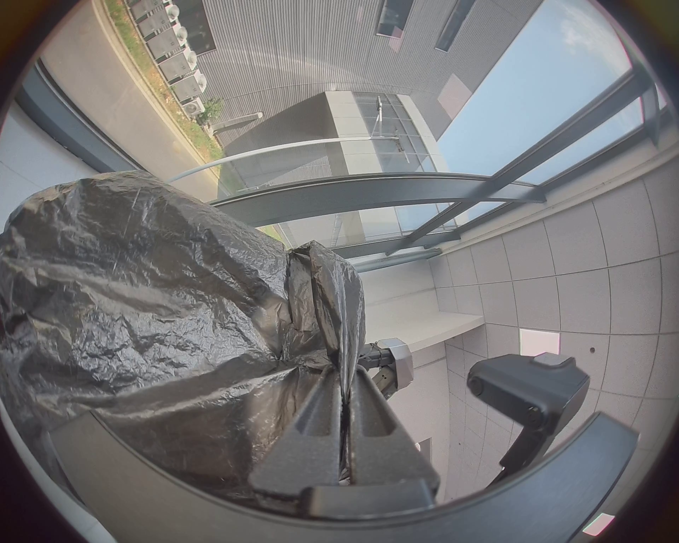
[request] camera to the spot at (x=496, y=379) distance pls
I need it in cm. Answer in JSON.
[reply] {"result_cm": 11.9}
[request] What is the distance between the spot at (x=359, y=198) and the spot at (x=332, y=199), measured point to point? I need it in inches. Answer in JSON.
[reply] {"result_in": 5.4}
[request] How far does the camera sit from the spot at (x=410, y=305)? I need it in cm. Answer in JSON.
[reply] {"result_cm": 344.9}
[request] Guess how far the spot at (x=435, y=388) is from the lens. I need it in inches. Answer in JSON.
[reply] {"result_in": 132.5}
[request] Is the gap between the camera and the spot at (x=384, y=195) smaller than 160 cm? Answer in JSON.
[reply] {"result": true}
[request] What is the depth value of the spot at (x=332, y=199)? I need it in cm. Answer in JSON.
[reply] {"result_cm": 87.4}
